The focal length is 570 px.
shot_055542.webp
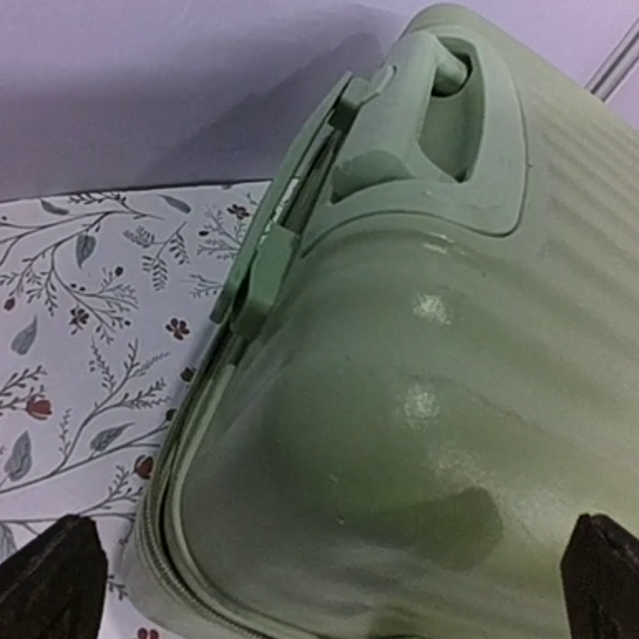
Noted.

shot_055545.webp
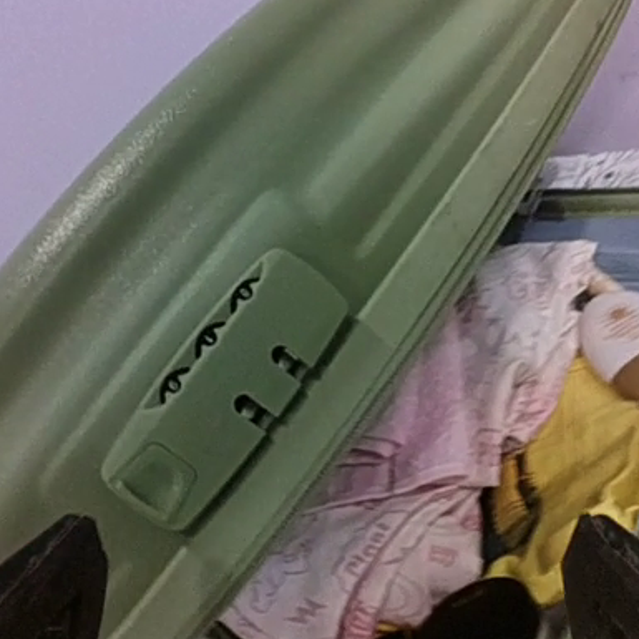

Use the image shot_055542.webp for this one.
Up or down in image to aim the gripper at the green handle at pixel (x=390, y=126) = Up.
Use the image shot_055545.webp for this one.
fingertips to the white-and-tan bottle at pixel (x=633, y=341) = 27 cm.
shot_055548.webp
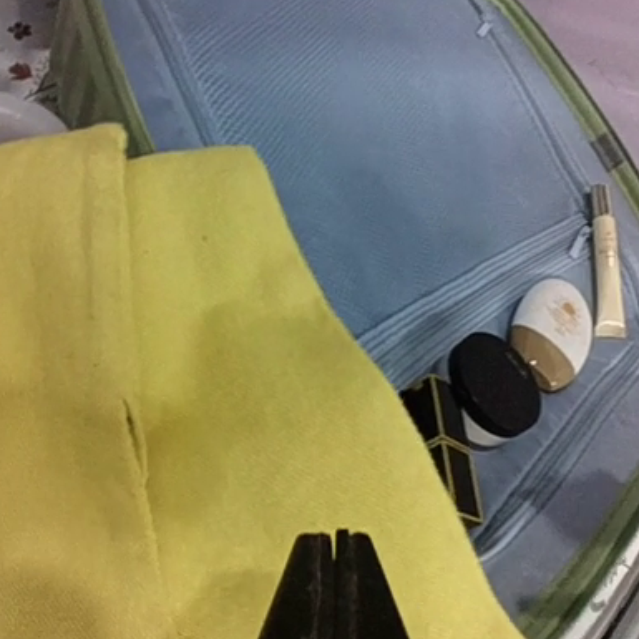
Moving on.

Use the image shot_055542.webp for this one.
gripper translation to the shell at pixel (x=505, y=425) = Right by 4 cm; up by 0 cm; forward by 3 cm.
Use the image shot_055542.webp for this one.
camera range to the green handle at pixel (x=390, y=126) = 20 cm.
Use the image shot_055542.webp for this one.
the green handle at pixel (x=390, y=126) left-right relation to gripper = Right.
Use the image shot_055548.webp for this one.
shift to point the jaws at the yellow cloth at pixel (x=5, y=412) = Left by 8 cm; up by 0 cm.
